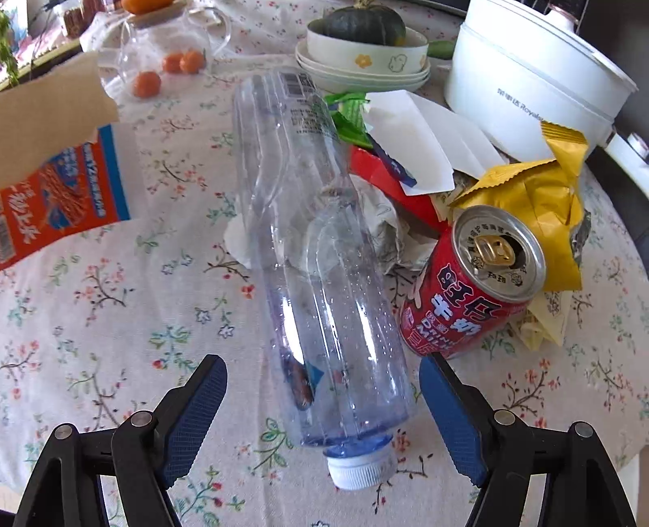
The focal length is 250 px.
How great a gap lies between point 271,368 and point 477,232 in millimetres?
127

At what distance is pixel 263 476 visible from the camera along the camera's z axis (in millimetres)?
129

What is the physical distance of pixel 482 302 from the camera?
0.339ft

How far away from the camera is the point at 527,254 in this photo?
108 mm

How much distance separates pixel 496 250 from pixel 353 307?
0.064 meters

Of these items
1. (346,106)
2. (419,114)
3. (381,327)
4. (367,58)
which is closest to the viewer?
(381,327)

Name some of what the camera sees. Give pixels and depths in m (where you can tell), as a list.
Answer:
- clear plastic bottle (316,259)
- crumpled tissue (381,226): 0.161 m
- white cooking pot (527,77): 0.192 m
- yellow snack bag (535,202): 0.128 m
- tabletop (101,324): 0.159 m
- dark green squash (365,24): 0.245 m

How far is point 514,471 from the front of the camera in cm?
4.9

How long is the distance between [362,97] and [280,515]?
31.4 centimetres

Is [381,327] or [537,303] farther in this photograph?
[537,303]

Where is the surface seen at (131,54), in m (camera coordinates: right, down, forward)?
(-0.276, -0.310, 0.269)

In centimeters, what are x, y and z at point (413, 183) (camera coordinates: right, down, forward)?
(4.6, -4.7, 14.8)

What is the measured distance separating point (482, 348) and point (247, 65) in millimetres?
461

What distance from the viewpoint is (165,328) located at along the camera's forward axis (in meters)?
0.165

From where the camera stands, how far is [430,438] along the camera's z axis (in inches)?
5.67

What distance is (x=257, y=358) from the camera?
16.3 centimetres

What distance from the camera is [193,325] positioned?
16.9 cm

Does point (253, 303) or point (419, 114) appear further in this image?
point (419, 114)
